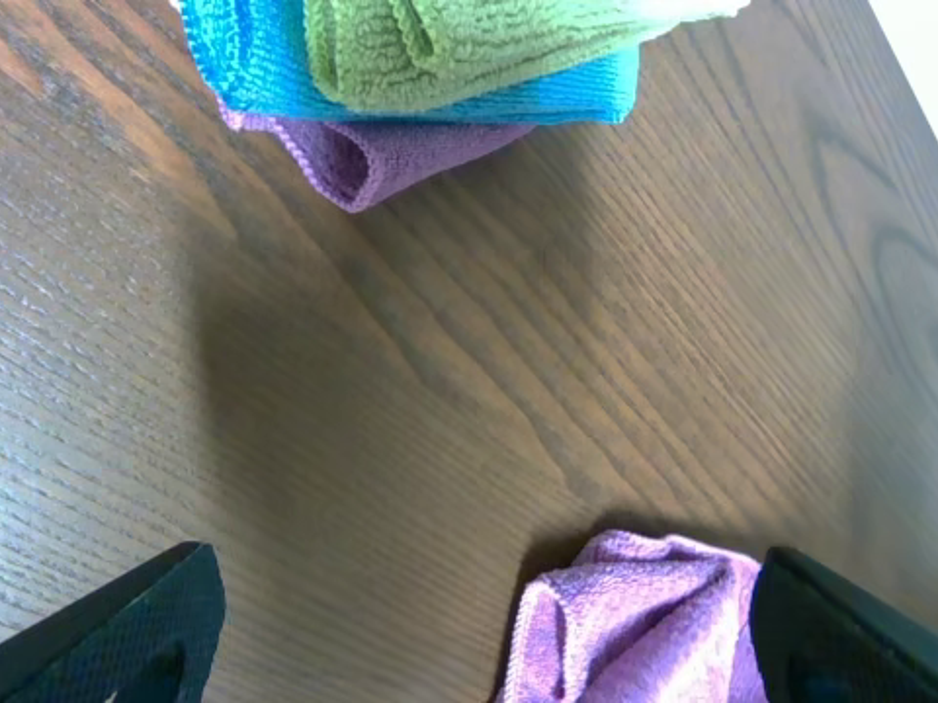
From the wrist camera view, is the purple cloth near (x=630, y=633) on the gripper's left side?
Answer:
no
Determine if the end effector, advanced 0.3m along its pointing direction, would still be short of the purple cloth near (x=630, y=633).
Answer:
no
